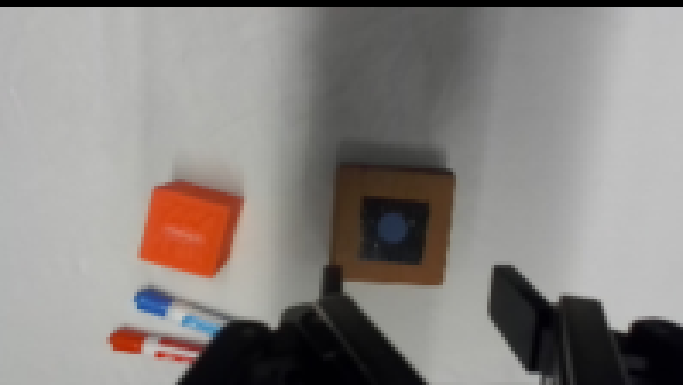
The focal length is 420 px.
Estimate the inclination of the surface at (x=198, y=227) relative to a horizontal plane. approx. 1°
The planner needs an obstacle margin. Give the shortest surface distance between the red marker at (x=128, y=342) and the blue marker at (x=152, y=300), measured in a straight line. approx. 1.2 cm
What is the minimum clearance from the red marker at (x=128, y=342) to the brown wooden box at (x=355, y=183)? approx. 14.2 cm
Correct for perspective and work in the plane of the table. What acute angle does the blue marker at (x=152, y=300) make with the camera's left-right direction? approx. 25°
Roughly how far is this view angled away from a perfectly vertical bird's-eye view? approx. 6°
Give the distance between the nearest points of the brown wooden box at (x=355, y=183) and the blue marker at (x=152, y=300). approx. 11.2 cm
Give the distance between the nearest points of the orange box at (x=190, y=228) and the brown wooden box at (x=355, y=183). approx. 7.1 cm
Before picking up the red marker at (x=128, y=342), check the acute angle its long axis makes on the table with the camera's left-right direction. approx. 16°
